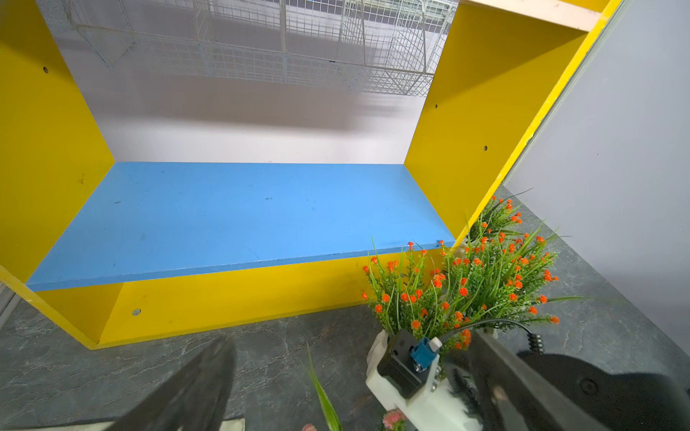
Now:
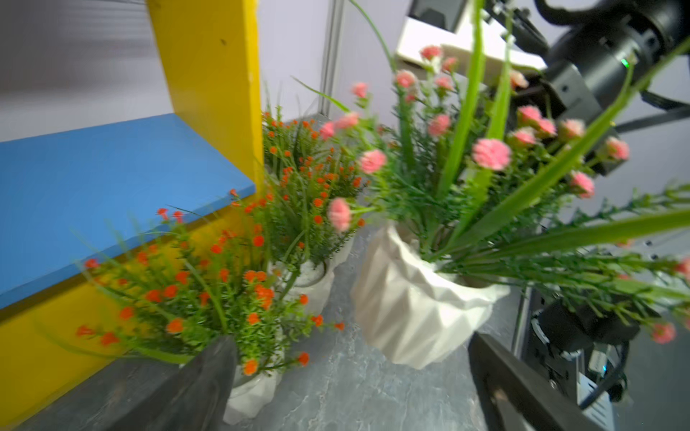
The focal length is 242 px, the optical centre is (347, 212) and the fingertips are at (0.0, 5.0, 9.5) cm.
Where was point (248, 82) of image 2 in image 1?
[494, 179]
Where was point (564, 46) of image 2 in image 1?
out of view
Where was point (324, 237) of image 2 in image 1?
[509, 312]
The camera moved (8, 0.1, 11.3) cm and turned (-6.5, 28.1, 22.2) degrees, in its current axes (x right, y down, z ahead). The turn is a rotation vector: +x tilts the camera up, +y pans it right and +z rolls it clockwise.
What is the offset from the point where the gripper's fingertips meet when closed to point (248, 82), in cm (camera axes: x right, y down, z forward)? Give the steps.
In image 1: (494, 179)
Lens distortion: small
Corrected for the turn = (494, 179) rotated by (6.5, -28.1, -22.2) degrees = (340, 130)
Disparity in x = 340 - 248 = 92 px
Pixels from centre = 340 - 347 = -7 px
Depth = (focal length * move right - pixels from centre * move ahead) / disparity = (242 * 8 - (-7) * 11.3) / 92 = (1936 - (-79.1)) / 92 = 2015.1 / 92 = 21.9 cm
Right of the camera ~ -9.0 cm
Down from the camera ~ -11.0 cm
From the fingertips = (right, down, depth) - fingertips = (-9.0, -11.0, 21.9) - (0.0, 5.0, 9.5) = (-9.0, -16.0, 12.4) cm
Between the fingers? no
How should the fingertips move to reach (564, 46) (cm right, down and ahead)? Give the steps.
In image 1: out of view, so can't triangulate
Depth by eye ~ 13.7 cm
Right of the camera ~ 12.3 cm
Down from the camera ~ -8.8 cm
From the fingertips = (right, down, depth) - fingertips = (12.3, -8.8, 13.7) - (0.0, 5.0, 9.5) = (12.3, -13.8, 4.2) cm
Between the fingers? no
